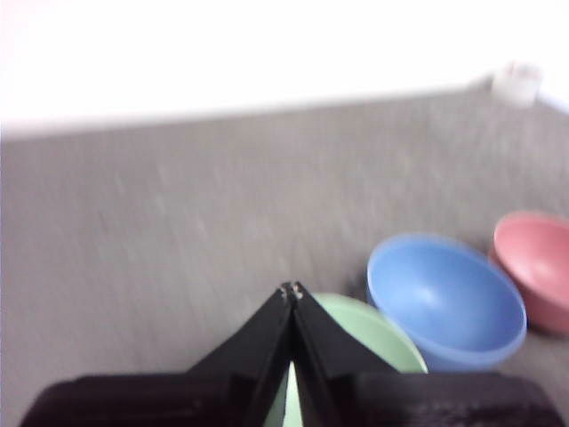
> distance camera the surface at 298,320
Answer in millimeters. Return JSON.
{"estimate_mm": 104}
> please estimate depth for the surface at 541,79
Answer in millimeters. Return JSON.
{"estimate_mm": 1039}
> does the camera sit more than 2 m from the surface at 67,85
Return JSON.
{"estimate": false}
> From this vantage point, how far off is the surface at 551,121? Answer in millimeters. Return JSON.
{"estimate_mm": 960}
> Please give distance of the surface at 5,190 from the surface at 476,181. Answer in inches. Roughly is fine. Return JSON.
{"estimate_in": 30}
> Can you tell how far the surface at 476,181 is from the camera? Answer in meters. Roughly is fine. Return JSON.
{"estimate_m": 0.72}
